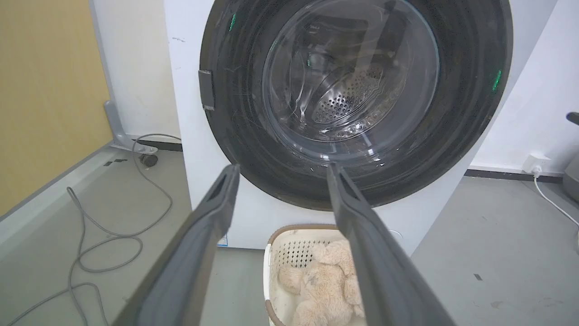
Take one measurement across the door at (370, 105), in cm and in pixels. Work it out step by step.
Actual size ≈ 48.7 cm
Edges: (203, 105), (497, 105)
Apparent size = 497 - 203 = 294 px
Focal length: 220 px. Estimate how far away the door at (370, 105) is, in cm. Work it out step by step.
Distance = focal length * actual size / apparent size = 220 * 48.7 / 294 = 36.4 cm
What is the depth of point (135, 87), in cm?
92.8
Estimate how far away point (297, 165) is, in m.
0.460
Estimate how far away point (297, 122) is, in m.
0.464
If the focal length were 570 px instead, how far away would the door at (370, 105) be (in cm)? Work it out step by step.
Distance = focal length * actual size / apparent size = 570 * 48.7 / 294 = 94.4 cm
